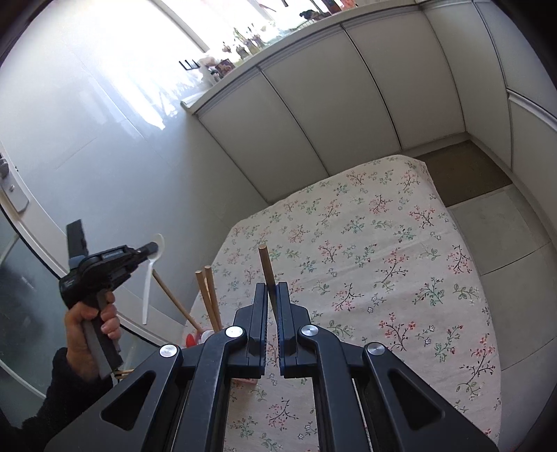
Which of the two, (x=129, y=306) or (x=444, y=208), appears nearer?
(x=444, y=208)

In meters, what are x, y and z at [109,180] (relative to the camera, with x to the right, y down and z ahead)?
(-0.509, -0.170, 0.508)

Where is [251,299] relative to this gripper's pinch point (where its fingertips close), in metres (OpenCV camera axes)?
(-0.047, 0.105, 0.323)

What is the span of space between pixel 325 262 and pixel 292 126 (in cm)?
72.5

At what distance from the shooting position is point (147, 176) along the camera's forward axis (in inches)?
25.16

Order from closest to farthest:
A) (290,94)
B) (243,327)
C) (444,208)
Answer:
(243,327) → (444,208) → (290,94)

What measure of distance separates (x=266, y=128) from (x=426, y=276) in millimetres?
901

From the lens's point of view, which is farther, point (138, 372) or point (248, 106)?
point (248, 106)

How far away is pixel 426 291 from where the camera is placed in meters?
0.242

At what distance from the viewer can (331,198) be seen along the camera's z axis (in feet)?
1.688

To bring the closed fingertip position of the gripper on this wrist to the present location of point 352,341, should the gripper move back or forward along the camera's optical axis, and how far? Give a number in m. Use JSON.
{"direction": "forward", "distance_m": 0.140}

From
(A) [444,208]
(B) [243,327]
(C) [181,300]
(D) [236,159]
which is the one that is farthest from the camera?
(D) [236,159]

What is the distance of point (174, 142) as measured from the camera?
774mm

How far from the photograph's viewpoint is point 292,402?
247 mm

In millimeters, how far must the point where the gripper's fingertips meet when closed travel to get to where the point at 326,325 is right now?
228

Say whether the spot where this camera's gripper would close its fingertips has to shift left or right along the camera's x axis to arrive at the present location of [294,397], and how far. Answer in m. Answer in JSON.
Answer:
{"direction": "right", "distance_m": 0.032}

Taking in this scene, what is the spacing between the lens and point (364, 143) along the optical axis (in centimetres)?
86.2

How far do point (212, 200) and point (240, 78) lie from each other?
1.856ft

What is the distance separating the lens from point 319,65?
646mm

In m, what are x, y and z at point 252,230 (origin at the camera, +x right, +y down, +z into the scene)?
(-0.060, -0.014, 0.638)

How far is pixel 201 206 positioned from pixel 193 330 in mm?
511

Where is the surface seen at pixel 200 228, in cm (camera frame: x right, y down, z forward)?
(-27.7, -2.5, 79.4)

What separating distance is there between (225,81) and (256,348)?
1.017 m

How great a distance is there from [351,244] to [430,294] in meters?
0.188

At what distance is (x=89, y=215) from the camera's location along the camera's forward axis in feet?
1.441

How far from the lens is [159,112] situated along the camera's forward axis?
72.4 centimetres

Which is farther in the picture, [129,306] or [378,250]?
[129,306]
